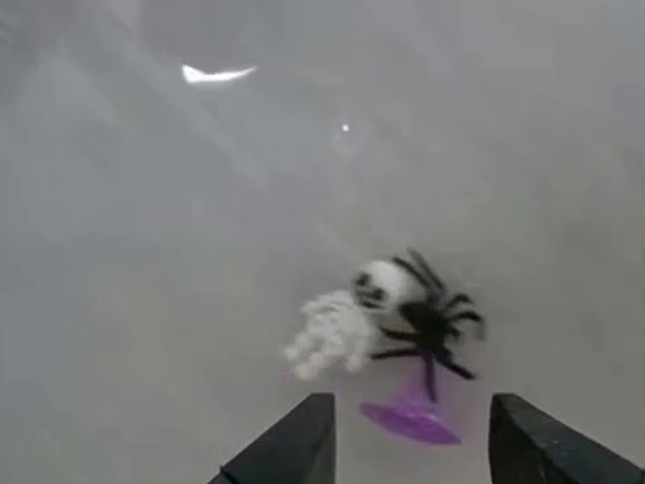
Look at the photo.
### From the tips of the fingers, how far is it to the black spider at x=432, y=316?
The fingertips are 3.8cm from the black spider at x=432, y=316.

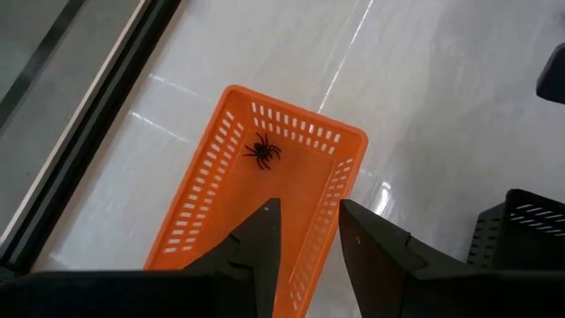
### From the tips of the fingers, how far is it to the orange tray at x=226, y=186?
The fingertips are 15.9cm from the orange tray at x=226, y=186.

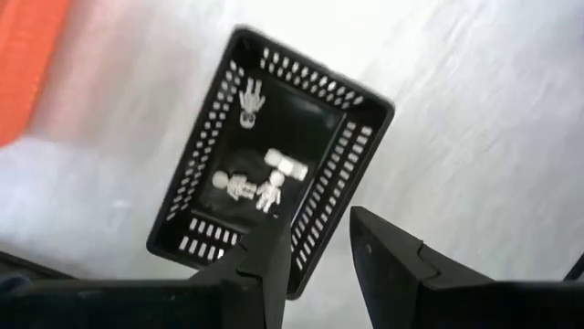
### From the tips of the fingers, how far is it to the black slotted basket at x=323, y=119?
The fingertips are 13.9cm from the black slotted basket at x=323, y=119.

